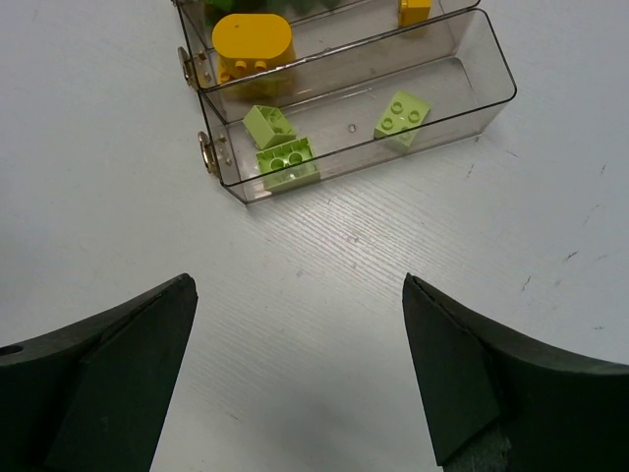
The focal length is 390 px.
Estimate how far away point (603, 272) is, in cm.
31.0
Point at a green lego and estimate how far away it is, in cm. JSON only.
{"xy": [291, 152], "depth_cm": 33.1}
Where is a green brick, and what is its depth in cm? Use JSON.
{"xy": [267, 125], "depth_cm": 31.2}
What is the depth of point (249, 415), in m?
0.316
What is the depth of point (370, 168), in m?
0.338
